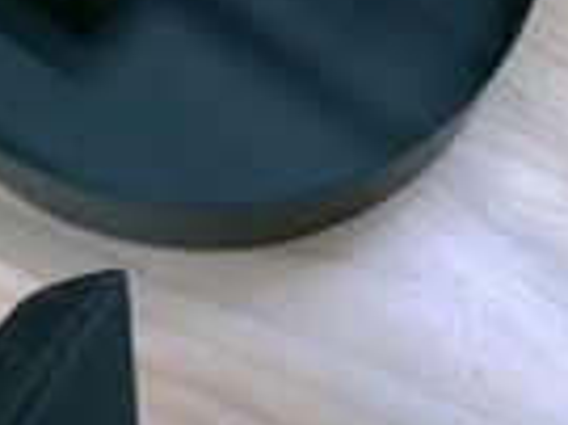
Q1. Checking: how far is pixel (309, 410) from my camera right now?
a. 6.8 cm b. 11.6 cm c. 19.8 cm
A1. c

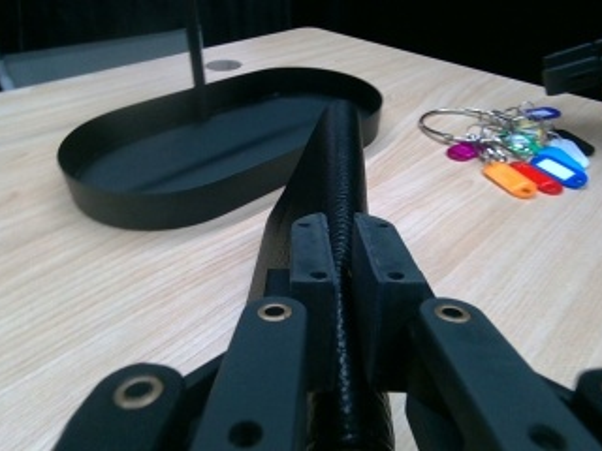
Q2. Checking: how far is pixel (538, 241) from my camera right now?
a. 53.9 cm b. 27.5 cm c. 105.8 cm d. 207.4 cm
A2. b

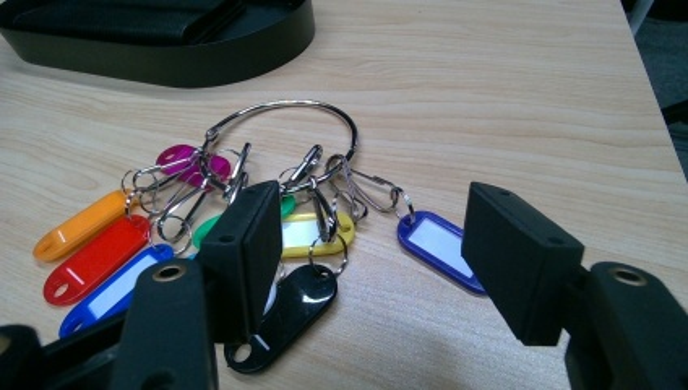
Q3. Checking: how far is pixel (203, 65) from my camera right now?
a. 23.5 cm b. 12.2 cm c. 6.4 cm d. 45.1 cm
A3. a

